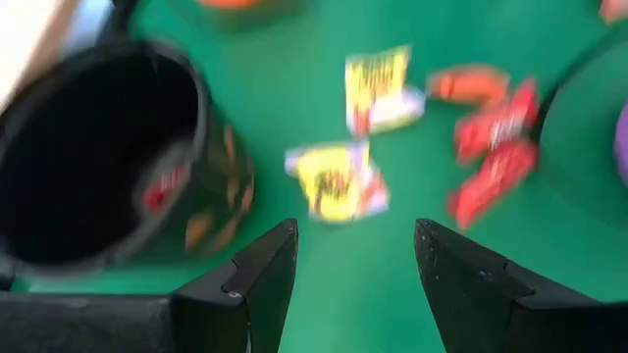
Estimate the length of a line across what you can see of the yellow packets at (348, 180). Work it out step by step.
Physical size ≈ 7.4 cm
Endpoints: (301, 188), (380, 175)
Apparent size = √((380 - 301)² + (188 - 175)²) = 80 px
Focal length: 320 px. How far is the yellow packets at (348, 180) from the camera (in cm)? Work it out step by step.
Distance from the camera = focal length · physical size / apparent size = 320 · 7.4 / 80 = 29.6 cm
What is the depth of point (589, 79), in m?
0.292
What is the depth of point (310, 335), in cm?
26.3
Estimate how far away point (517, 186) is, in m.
0.272
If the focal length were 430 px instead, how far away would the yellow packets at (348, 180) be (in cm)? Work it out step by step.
Distance from the camera = focal length · physical size / apparent size = 430 · 7.4 / 80 = 39.8 cm
